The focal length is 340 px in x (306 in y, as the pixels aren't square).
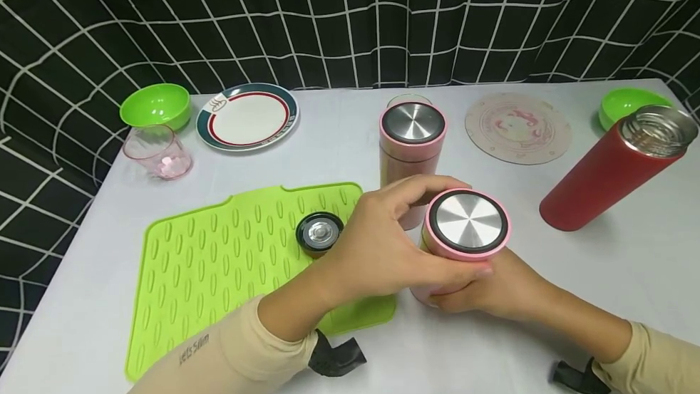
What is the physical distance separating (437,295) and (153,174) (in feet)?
1.593

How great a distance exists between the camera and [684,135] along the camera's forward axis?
0.294 m

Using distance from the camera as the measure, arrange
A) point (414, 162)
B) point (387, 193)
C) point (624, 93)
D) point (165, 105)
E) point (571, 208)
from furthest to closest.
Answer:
1. point (165, 105)
2. point (624, 93)
3. point (571, 208)
4. point (414, 162)
5. point (387, 193)

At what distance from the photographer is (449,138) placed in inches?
22.49

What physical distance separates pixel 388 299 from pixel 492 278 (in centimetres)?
14.1

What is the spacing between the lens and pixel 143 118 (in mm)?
591

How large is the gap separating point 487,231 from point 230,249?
0.356 meters

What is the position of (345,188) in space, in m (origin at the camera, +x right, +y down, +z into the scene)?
(-0.006, -0.015, 0.528)

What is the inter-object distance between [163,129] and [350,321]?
43.1 cm

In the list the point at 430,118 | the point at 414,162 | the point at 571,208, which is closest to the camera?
the point at 430,118

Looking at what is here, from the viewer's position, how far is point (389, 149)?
13.16 inches

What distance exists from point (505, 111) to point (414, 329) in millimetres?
429

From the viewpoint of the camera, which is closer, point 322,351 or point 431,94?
point 322,351

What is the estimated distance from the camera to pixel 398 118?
0.310m

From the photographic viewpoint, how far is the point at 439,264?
0.813 ft

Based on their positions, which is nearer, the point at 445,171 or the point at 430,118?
the point at 430,118

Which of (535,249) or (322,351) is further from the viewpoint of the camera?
(535,249)

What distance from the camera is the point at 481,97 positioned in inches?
23.47

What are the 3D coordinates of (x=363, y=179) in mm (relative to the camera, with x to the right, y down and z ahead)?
(23, -31, 546)

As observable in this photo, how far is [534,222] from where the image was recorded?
1.579 ft

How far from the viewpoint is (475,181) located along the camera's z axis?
0.518 m

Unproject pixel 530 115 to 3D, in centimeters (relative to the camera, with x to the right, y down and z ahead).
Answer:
(31.9, -16.0, 56.8)

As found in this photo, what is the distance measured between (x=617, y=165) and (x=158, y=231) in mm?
594
